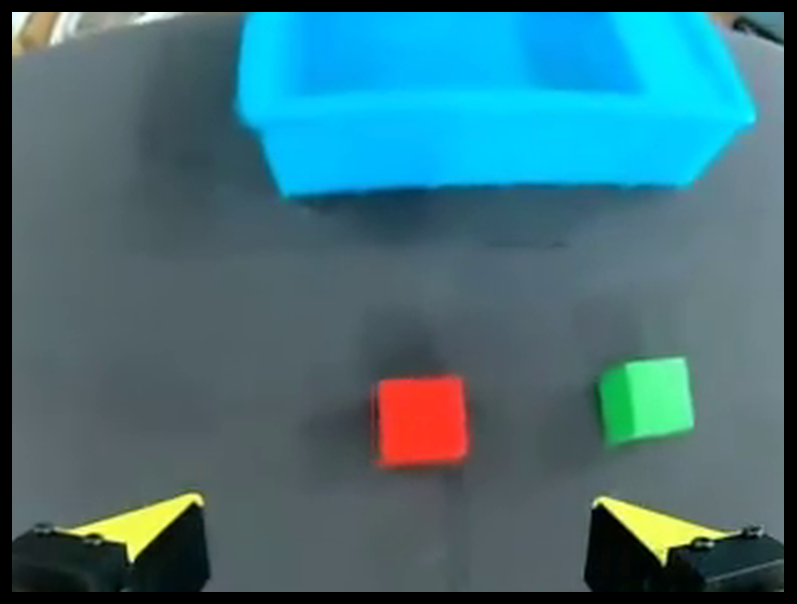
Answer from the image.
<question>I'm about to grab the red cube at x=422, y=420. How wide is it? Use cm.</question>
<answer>3.3 centimetres.</answer>
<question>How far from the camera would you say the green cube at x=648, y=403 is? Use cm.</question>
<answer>19.3 centimetres.</answer>
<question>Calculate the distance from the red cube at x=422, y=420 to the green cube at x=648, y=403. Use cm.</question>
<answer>9.1 centimetres.</answer>
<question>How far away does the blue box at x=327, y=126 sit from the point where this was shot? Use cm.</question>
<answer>19.8 centimetres.</answer>
